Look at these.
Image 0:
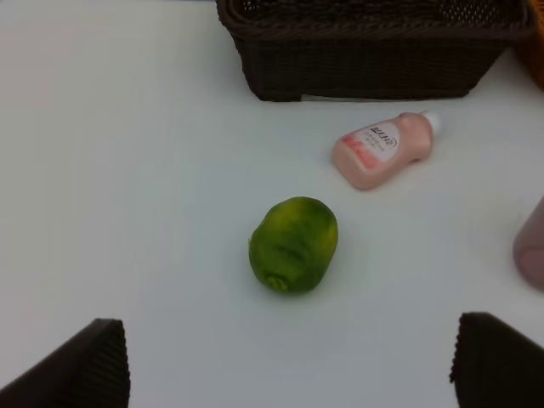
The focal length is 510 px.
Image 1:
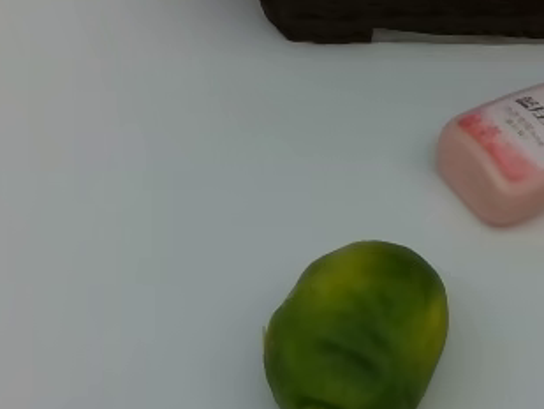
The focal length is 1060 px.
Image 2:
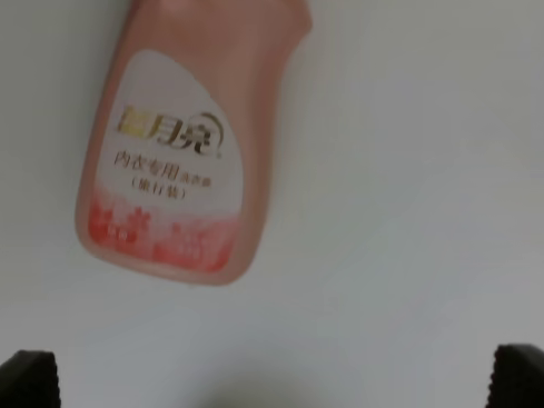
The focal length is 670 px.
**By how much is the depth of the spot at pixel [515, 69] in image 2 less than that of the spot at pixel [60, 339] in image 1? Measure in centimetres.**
22.2 centimetres

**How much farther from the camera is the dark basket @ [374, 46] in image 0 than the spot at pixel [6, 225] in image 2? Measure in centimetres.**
23.3 centimetres

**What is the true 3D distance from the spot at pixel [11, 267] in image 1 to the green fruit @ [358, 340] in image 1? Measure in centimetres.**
15.4 centimetres

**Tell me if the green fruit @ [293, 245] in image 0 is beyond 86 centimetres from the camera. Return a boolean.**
false

